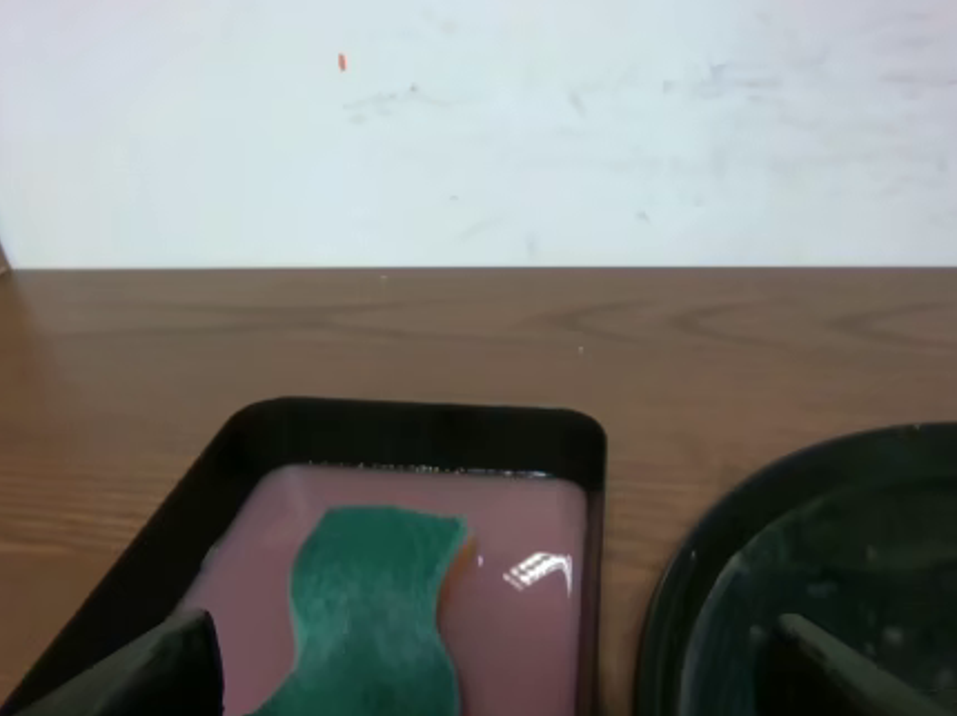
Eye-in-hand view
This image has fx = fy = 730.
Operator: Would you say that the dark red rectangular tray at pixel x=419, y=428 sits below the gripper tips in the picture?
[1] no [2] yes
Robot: [1]
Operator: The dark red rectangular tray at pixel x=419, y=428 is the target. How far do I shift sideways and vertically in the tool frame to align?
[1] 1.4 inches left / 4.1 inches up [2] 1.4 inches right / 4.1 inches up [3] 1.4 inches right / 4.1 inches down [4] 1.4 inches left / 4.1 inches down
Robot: [4]
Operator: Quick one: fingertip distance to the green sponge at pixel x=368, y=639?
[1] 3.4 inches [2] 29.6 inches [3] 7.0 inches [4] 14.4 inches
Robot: [3]
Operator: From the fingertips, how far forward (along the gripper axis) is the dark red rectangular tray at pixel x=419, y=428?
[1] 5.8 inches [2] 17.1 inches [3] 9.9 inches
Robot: [3]
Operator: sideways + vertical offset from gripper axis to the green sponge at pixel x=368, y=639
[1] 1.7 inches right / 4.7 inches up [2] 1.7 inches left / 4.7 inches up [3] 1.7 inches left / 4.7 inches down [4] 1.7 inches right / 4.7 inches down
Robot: [3]
